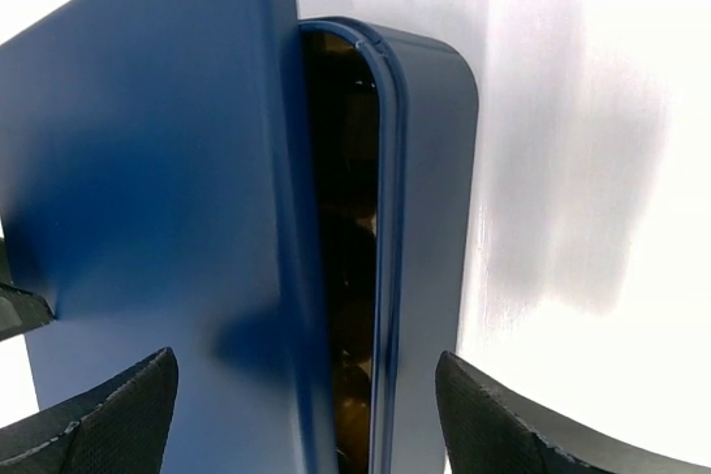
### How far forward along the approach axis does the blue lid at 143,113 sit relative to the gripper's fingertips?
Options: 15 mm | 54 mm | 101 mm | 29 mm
54 mm

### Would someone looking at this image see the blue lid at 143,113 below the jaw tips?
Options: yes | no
no

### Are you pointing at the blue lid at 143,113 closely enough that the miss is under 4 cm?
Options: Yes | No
No

